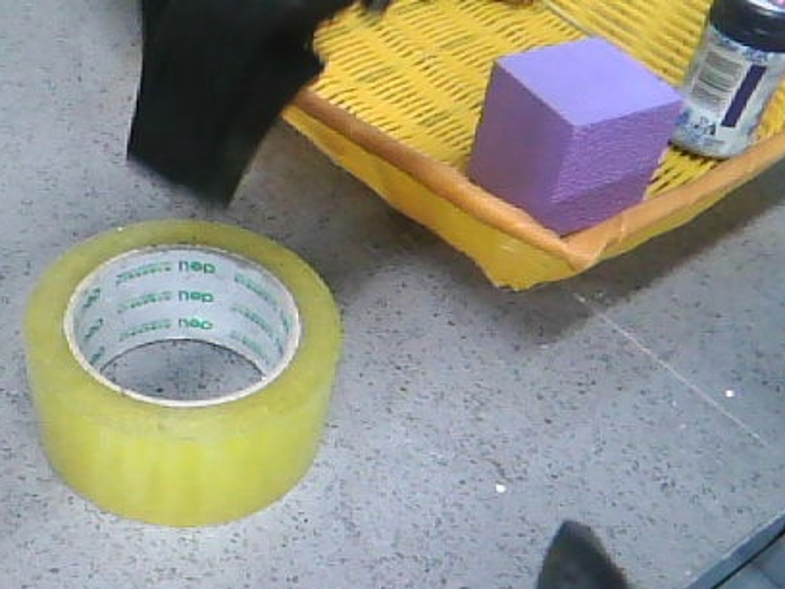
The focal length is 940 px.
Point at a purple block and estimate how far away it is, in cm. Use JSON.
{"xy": [574, 126], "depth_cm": 38.5}
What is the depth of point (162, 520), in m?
0.328
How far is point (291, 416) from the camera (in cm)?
30.9
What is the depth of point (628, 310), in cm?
42.1
